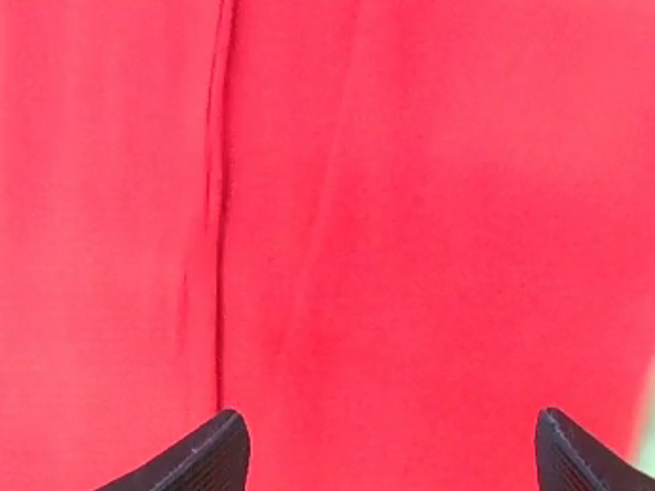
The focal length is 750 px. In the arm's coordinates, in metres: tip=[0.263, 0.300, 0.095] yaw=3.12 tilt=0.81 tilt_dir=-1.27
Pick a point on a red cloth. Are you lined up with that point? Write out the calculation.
Red cloth: at (376, 156)
Where the gripper would land if it went straight down: (481, 363)
Error right in the picture: about -0.032 m
Error up in the picture: about 0.063 m
Picture right, in the arm's axes = (cos(yaw), sin(yaw)) = (cos(3.12), sin(3.12)) = (-1.000, 0.022)
Picture up, in the arm's axes = (-sin(yaw), cos(yaw)) = (-0.022, -1.000)
Move = error right * picture right + error up * picture up = -0.032 * (-1.000, 0.022) + 0.063 * (-0.022, -1.000) = (0.031, -0.064) m
Goal = tip + move = (0.263, 0.300) + (0.031, -0.064) = (0.294, 0.236) m
Length of the move = sqrt(0.031^2 + (-0.064)^2) = 0.071 m
Lined up (within 0.02 m)? 0.071 >= 0.02, so no
